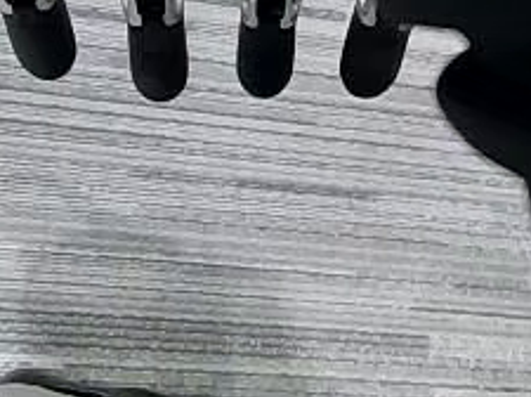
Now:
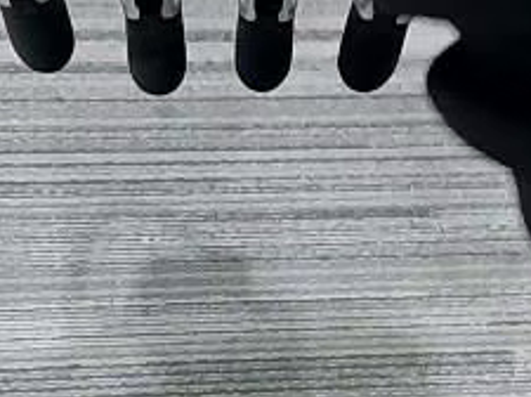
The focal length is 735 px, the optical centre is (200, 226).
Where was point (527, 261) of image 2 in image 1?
[454, 253]
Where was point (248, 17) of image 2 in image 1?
on the gripper
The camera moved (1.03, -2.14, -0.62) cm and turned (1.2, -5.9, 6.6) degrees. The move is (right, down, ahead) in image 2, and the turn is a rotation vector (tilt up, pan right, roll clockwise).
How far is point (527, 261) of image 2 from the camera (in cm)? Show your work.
Match in image 1: (454, 253)
Lens distortion: small
Without the rotation = (454, 253) rotated by (-1.2, 5.9, -6.6) degrees = (545, 235)
Parallax in y = 235 − 261 = -26 px
Pixels from centre = 235 − 226 = 9 px
Depth = (focal length × move down − pixels from centre × move ahead) / parallax = (735 × (-2.14) − 9 × (-0.62)) / (-26) = (-1572.9 − (-5.58)) / (-26) = -1567.32 / (-26) = 60.3 cm
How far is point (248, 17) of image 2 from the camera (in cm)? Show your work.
Match in image 1: it moves with the camera, so can't triangulate
Estimated depth ≈ 18.5 cm
